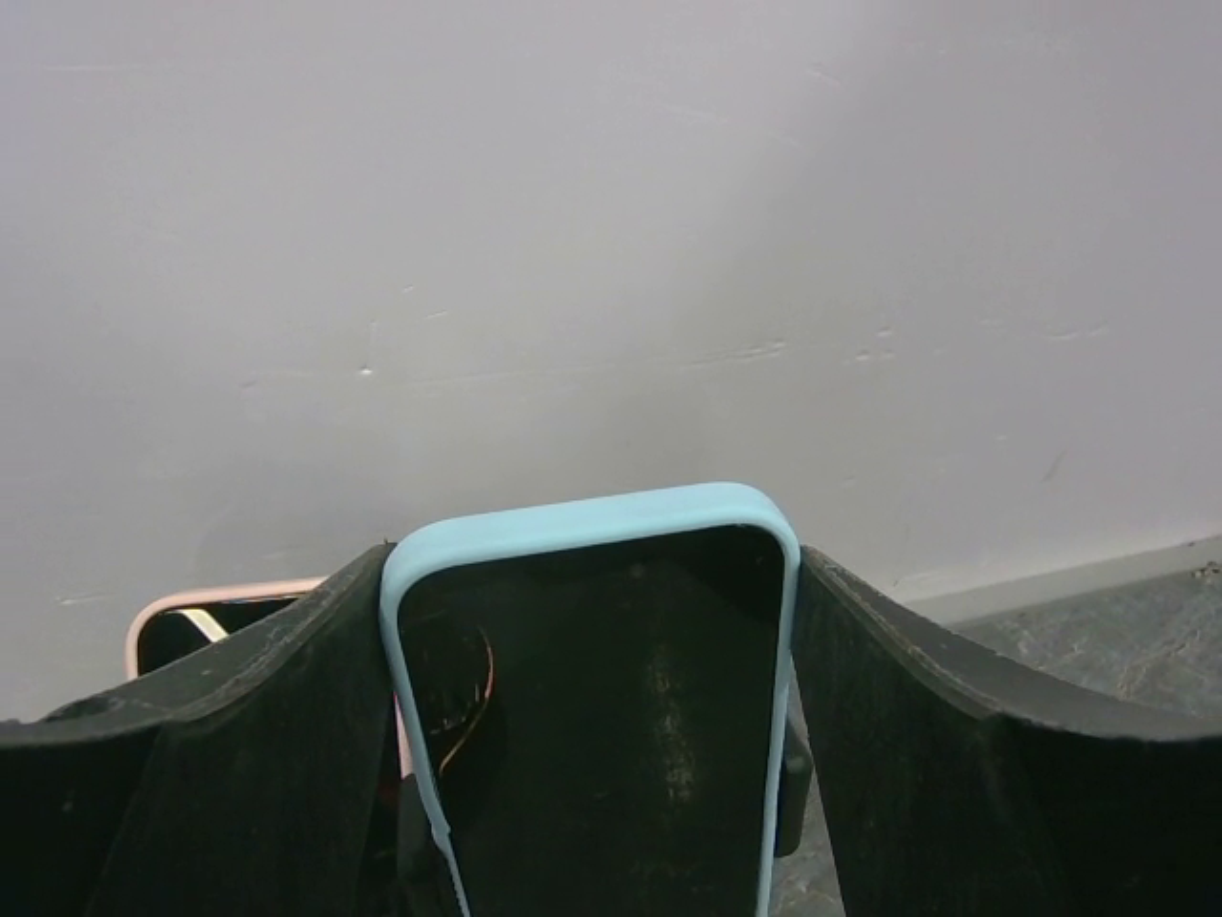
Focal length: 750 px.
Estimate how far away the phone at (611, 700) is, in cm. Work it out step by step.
Physical size ≈ 7.5 cm
Opposite edges: (400, 700), (785, 700)
Size in pixels = 785 - 400 = 385 px
Depth = focal length * physical size / size in pixels = 750 * 7.5 / 385 = 14.6 cm
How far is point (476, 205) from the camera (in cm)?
26.7
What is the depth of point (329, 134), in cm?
24.1
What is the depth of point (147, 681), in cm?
8.6
